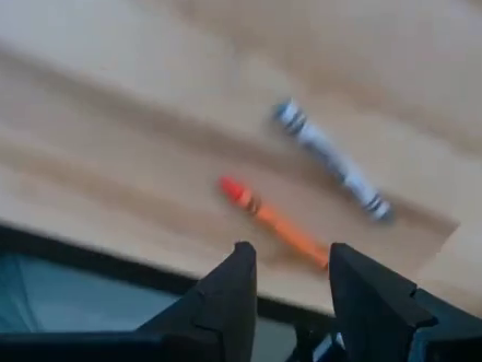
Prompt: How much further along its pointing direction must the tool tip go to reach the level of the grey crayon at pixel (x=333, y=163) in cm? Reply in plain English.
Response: Close to 7.5 centimetres.

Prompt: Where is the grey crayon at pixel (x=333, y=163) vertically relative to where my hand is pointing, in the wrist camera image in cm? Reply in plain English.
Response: Roughly 0.9 centimetres up.

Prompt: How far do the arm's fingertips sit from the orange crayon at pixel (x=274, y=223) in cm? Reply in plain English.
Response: Something like 8.6 centimetres.

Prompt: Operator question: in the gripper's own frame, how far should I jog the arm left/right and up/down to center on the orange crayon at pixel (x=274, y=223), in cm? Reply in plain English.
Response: Shift 0.5 centimetres left and 2.7 centimetres down.

